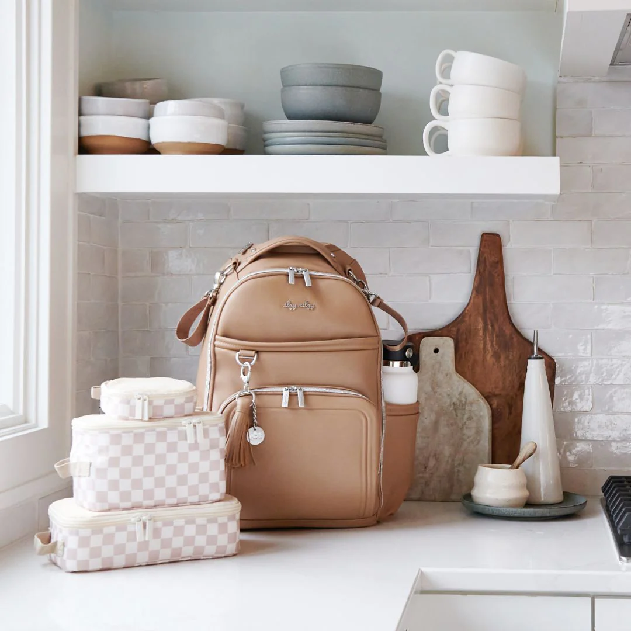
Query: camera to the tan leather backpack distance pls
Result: 1.84 metres
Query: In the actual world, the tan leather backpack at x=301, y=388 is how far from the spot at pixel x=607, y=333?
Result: 0.60 metres
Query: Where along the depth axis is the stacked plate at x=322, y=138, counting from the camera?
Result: 1.98 metres
